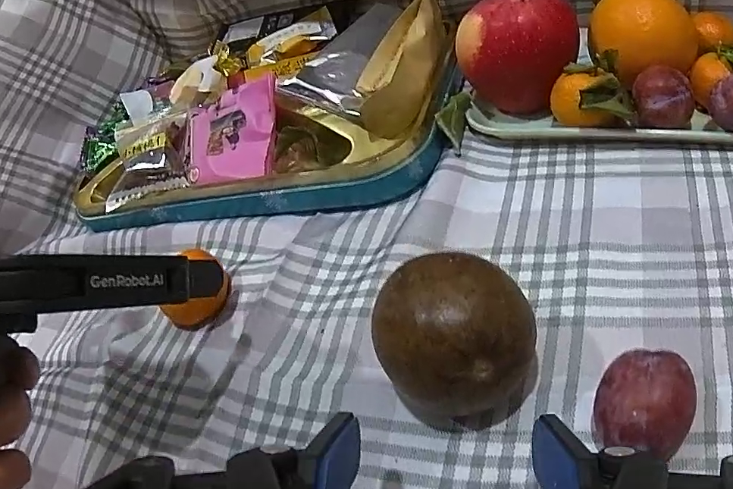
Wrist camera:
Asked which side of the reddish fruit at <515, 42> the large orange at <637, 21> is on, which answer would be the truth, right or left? Right.
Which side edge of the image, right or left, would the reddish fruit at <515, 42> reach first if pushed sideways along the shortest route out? Right.
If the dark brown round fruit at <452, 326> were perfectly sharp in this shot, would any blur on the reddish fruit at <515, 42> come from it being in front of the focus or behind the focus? Behind the focus.
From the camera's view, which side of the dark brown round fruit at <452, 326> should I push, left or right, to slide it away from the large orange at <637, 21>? Right.
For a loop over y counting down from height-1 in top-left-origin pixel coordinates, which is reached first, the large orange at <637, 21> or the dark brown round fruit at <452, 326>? The dark brown round fruit.
